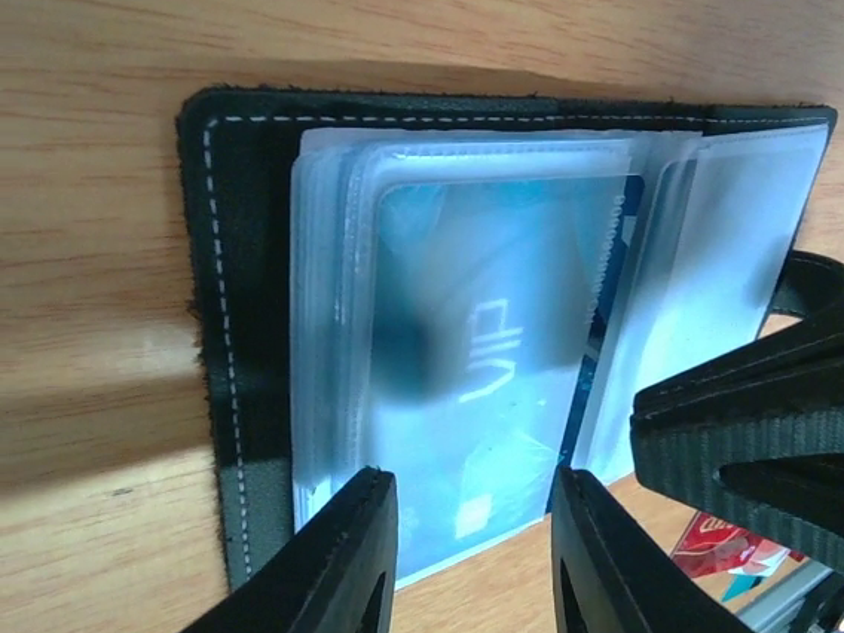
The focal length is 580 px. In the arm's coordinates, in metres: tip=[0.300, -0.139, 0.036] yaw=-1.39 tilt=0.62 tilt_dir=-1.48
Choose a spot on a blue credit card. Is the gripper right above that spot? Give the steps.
Blue credit card: pixel (491, 373)
Spot straight below the gripper: (424, 443)
Error right in the image ≈ 0.014 m
Error up in the image ≈ 0.010 m
Image right, in the arm's axes = (cos(yaw), sin(yaw)) = (cos(-1.39), sin(-1.39)) = (0.180, -0.984)
Image up, in the arm's axes = (-sin(yaw), cos(yaw)) = (0.984, 0.180)
Move = error right × image right + error up × image up = 0.014 × (0.180, -0.984) + 0.010 × (0.984, 0.180) = (0.012, -0.012) m
Goal = tip + move = (0.300, -0.139) + (0.012, -0.012) = (0.312, -0.151) m
Length of the move = √(0.012² + (-0.012)²) = 0.017 m
Lined up (within 0.02 m)? 0.017 < 0.02, so yes
